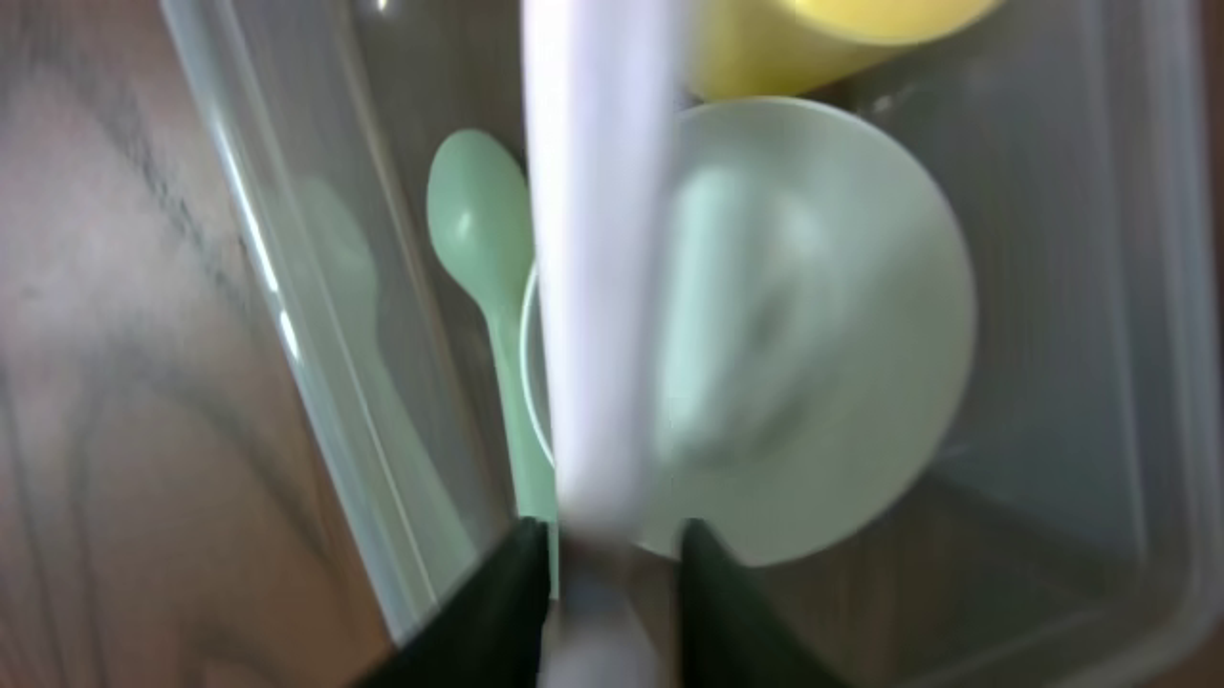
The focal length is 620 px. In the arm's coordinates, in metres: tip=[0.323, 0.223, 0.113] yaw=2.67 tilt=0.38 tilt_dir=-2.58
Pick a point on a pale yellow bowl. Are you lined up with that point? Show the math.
Pale yellow bowl: pixel (779, 46)
Where the gripper would land: (602, 563)
Error right in the image ≈ 0.045 m
Error up in the image ≈ 0.095 m
Image right, in the arm's axes = (cos(yaw), sin(yaw)) = (cos(2.67), sin(2.67)) = (-0.891, 0.454)
Image up, in the arm's axes = (-sin(yaw), cos(yaw)) = (-0.454, -0.891)
Move = error right · image right + error up · image up = 0.045 · (-0.891, 0.454) + 0.095 · (-0.454, -0.891) = (-0.083, -0.064) m
Goal = tip + move = (0.323, 0.223) + (-0.083, -0.064) = (0.240, 0.159) m
Length of the move = √((-0.083)² + (-0.064)²) = 0.105 m
Lined up (within 0.02 m)? 0.105 ≥ 0.02, so no
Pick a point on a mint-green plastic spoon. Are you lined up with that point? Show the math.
Mint-green plastic spoon: pixel (479, 201)
Where the gripper would land: (602, 563)
Error right in the image ≈ -0.019 m
Error up in the image ≈ 0.066 m
Image right, in the arm's axes = (cos(yaw), sin(yaw)) = (cos(2.67), sin(2.67)) = (-0.891, 0.454)
Image up, in the arm's axes = (-sin(yaw), cos(yaw)) = (-0.454, -0.891)
Move = error right · image right + error up · image up = -0.019 · (-0.891, 0.454) + 0.066 · (-0.454, -0.891) = (-0.013, -0.067) m
Goal = tip + move = (0.323, 0.223) + (-0.013, -0.067) = (0.310, 0.156) m
Length of the move = √((-0.013)² + (-0.067)²) = 0.068 m
Lined up (within 0.02 m)? 0.068 ≥ 0.02, so no
